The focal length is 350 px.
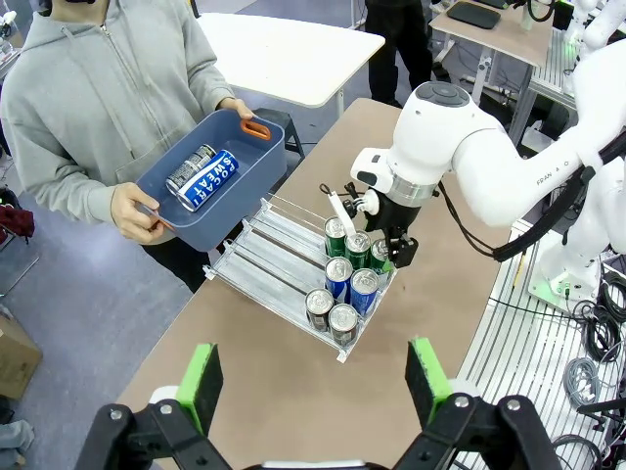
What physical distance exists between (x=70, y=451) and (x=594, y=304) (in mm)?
2371

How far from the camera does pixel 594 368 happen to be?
692 millimetres

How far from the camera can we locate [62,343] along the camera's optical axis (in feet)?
5.369

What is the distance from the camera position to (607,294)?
783mm

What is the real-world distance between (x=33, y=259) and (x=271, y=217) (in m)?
2.223

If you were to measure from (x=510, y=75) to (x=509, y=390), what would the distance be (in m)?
3.001

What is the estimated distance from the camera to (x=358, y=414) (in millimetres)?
627

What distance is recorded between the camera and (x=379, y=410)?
62.8 centimetres

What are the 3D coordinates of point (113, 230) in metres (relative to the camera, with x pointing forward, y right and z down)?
(2.048, -1.308, -0.045)

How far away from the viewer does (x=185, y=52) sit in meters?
0.728

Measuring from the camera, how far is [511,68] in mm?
2734

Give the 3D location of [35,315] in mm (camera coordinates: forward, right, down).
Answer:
(1739, -1812, 510)

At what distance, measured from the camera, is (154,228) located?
0.607 meters

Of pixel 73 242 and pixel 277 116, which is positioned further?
pixel 73 242

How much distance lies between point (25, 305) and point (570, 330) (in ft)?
9.386

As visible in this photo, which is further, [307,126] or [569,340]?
[307,126]

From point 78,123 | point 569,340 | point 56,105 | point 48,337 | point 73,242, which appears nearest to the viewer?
point 56,105
